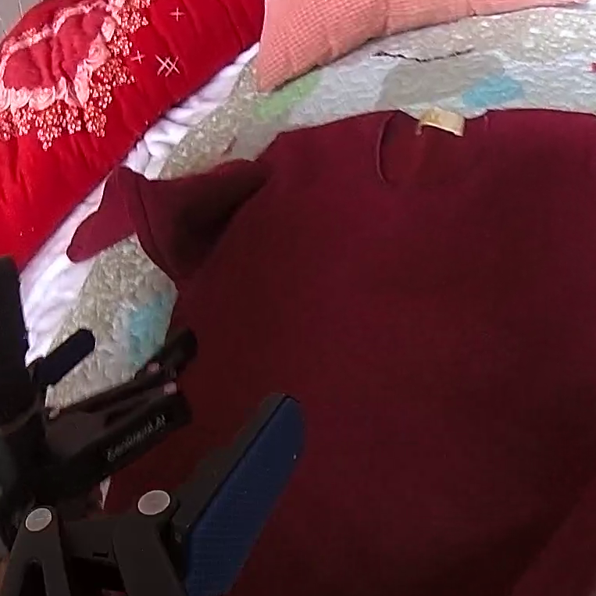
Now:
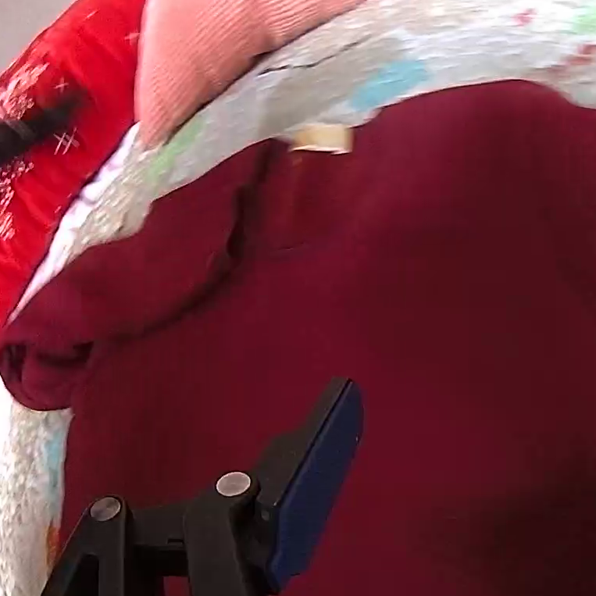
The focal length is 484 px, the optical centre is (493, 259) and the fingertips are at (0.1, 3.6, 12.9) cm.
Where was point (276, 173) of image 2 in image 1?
[400, 138]
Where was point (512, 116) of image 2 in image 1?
[584, 137]
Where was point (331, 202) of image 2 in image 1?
[445, 169]
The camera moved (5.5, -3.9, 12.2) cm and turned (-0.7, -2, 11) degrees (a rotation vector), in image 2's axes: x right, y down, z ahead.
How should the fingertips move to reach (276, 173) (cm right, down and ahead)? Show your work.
In image 1: (400, 138)
Lens distortion: too large to triangulate
Depth ≈ 28.3 cm
Right of the camera ≈ -13.8 cm
Down from the camera ≈ -5.5 cm
Offset = (right, down, depth) − fingertips = (-13.8, -5.5, 28.3) − (0.1, 3.6, 12.9) = (-13.9, -9.1, 15.4) cm
Is that point where the fingertips would close? no
